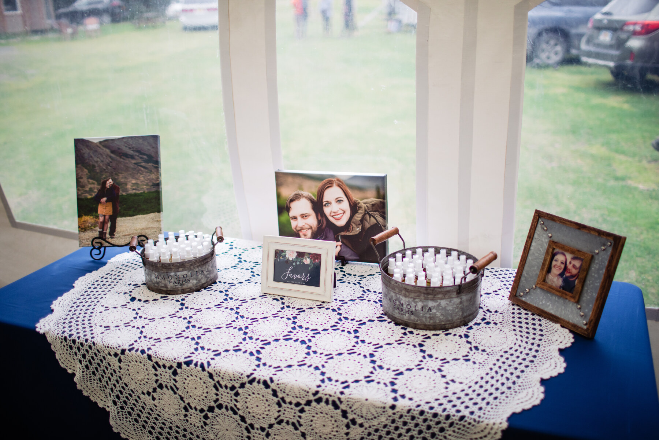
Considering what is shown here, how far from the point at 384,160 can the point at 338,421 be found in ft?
4.03

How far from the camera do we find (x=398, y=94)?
5.87 feet

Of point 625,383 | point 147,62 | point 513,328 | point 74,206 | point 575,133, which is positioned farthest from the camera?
point 74,206

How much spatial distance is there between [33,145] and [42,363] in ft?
5.85

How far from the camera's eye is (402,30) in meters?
1.67

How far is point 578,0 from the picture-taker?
147 cm

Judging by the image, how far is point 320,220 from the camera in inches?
64.0

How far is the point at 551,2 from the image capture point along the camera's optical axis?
1486 mm

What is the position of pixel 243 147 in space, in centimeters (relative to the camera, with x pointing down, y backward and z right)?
(-30, -183, -36)

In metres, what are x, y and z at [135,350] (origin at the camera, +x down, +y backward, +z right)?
(0.36, -1.22, -0.54)

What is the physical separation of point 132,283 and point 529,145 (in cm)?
159

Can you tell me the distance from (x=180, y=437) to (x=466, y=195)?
1218 millimetres

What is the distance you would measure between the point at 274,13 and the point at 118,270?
1.14 metres

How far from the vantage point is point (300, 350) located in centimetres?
119

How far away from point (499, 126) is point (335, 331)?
35.0 inches

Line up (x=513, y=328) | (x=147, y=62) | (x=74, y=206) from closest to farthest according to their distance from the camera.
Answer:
(x=513, y=328)
(x=147, y=62)
(x=74, y=206)

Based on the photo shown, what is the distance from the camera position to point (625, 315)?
1325 mm

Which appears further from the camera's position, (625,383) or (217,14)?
(217,14)

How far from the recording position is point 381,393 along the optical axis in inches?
40.8

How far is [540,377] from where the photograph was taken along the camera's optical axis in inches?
42.0

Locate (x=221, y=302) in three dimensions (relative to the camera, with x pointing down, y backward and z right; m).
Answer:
(0.27, -1.44, -0.35)

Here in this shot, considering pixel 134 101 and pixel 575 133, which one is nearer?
pixel 575 133

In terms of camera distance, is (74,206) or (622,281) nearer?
(622,281)
